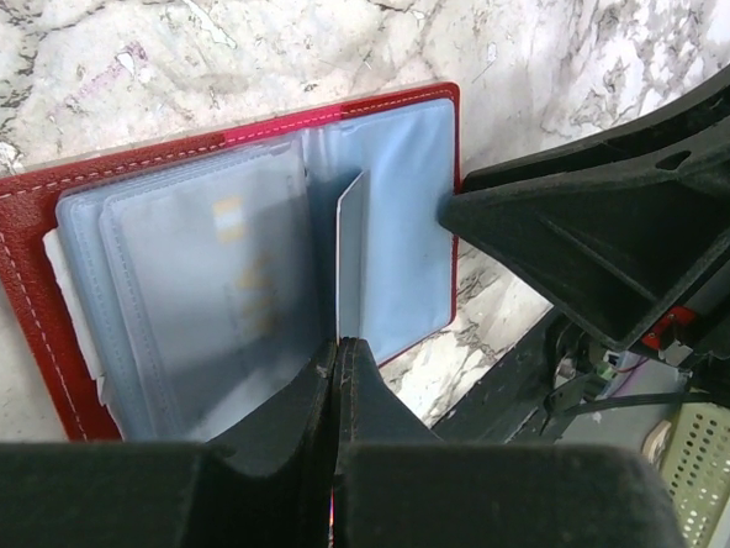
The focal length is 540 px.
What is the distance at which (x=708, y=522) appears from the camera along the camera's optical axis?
2.361 ft

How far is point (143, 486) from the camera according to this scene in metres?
0.031

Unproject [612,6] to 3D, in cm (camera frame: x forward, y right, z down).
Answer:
(28.5, 13.2, -14.3)

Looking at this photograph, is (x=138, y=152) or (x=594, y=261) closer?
(x=138, y=152)

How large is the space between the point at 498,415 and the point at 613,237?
0.175 metres

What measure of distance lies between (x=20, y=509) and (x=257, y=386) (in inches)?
5.04

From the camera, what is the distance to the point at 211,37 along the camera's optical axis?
0.440 feet

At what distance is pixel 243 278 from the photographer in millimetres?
144

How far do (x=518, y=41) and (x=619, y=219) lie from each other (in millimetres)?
103

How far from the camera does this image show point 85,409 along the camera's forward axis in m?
0.129

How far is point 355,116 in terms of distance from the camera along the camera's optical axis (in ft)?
0.554

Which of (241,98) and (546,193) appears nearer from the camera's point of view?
(241,98)

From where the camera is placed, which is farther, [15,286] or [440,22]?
[440,22]

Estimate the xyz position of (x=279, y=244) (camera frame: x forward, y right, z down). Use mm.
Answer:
(150, -24, -8)

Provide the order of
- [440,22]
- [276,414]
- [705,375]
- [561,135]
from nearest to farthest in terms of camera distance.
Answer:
[276,414], [440,22], [561,135], [705,375]

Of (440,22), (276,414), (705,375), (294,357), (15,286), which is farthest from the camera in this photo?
(705,375)

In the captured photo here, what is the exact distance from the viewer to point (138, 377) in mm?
129

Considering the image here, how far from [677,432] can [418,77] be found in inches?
27.59

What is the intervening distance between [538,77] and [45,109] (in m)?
0.210

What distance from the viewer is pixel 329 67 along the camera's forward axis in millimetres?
162

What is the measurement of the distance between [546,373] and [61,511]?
35.7cm

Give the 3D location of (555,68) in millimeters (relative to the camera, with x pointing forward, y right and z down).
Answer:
(259, 92, -99)

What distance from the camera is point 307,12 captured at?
0.152m
